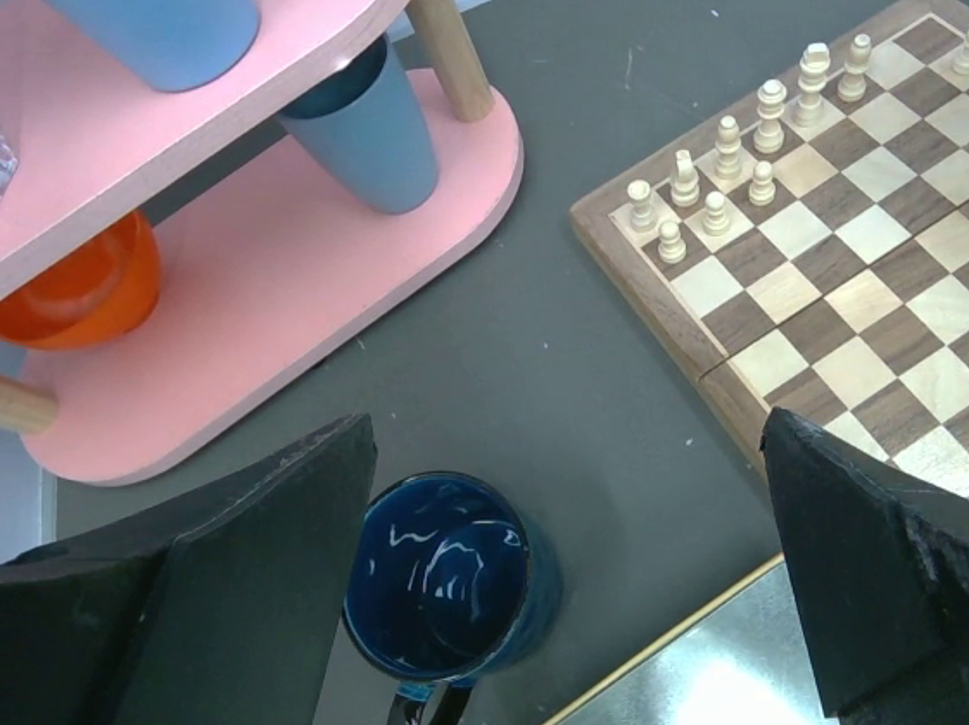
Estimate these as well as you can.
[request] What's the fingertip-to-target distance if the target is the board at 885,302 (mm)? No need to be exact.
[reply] 274
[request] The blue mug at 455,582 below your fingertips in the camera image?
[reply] yes
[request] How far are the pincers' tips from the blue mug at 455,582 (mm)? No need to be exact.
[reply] 244
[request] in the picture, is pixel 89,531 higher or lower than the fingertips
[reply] lower
